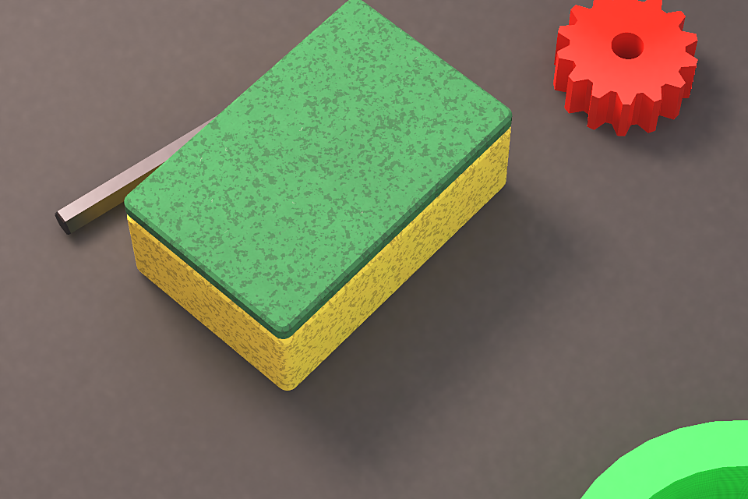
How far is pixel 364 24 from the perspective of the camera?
59.7 cm

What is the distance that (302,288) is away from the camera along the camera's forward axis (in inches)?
21.82

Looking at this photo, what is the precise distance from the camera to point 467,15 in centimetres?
64.4

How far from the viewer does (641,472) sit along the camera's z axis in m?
0.542

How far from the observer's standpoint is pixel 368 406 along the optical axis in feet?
1.897

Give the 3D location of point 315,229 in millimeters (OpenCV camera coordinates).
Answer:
(-15, -5, 563)

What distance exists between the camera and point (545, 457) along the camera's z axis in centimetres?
57.0

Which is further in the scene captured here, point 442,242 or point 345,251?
point 442,242

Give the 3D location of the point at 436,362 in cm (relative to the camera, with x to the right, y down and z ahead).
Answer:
(1.7, 3.1, 58.5)

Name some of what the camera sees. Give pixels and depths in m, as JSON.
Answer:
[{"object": "gear", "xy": [625, 63], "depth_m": 0.615}]

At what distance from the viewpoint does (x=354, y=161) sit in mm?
574

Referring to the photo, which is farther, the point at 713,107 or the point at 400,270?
the point at 713,107

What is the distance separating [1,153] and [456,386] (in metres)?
0.150

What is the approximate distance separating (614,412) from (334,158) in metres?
0.102

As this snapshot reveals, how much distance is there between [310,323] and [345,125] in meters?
0.058

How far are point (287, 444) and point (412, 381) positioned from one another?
1.51 inches

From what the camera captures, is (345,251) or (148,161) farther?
(148,161)

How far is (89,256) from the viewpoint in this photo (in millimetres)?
602
